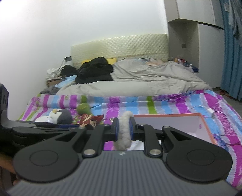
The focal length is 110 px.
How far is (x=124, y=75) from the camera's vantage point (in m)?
1.122

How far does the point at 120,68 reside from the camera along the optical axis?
3.847 ft

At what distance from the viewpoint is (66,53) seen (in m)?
1.978

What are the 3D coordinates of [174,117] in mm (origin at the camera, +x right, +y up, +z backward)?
(221, -99, -434)

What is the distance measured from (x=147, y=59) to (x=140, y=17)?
103.9cm

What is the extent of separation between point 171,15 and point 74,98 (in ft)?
6.096

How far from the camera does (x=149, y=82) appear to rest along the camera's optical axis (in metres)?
0.873

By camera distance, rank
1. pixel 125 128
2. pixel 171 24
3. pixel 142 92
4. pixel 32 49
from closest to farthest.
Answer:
pixel 125 128 < pixel 142 92 < pixel 32 49 < pixel 171 24

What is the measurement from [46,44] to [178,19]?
2.372 meters

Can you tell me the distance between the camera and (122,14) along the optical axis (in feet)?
5.483

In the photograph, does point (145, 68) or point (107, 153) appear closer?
point (107, 153)

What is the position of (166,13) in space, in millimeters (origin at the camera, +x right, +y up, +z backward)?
(790, 1462, -1529)

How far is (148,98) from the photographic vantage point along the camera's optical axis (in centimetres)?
74.1

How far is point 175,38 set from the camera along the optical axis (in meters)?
1.744

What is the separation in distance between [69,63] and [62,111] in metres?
1.787

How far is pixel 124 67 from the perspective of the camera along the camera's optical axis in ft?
3.815

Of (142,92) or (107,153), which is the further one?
(142,92)

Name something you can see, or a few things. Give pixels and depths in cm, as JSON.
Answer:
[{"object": "white fluffy toy", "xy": [123, 135], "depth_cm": 12.4}]
